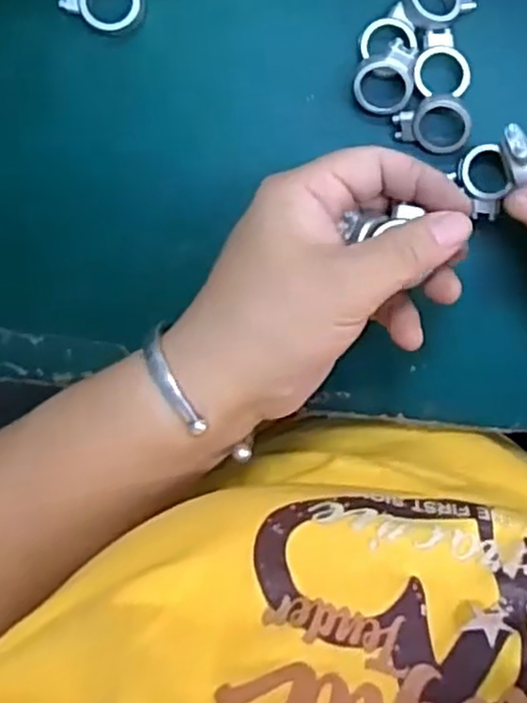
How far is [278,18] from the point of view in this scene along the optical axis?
30.3 centimetres

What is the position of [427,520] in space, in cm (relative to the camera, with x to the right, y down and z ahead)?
(5.6, 5.2, 24.8)

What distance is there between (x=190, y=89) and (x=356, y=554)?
20.5 cm

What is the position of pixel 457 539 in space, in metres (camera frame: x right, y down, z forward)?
(0.064, 0.058, 0.243)

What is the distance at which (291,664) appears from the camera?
0.207m

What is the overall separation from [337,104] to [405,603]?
7.83 inches

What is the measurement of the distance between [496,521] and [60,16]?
0.269 metres

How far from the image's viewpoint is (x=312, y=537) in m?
0.236

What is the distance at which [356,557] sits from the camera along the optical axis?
234 millimetres

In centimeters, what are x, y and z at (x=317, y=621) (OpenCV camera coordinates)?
(1.7, 6.8, 21.5)

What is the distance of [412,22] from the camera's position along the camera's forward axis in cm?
29.1

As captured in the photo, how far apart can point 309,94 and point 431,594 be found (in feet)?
0.671

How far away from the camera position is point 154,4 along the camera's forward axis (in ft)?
1.006

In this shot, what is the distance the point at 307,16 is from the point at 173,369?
16.7cm

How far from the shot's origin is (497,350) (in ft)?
1.065

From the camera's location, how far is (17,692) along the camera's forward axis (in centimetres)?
21.3

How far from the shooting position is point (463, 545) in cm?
24.2

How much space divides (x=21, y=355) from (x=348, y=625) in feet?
0.635
